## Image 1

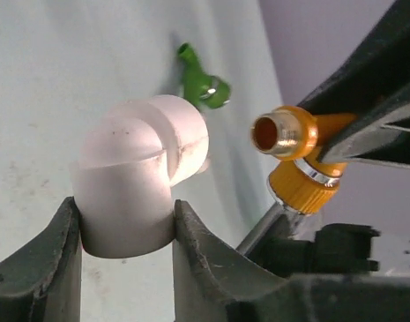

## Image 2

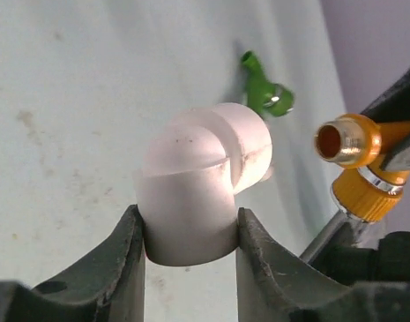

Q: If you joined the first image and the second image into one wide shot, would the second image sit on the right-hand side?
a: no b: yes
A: a: no
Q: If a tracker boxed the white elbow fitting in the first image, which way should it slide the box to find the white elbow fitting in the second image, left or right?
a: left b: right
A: b: right
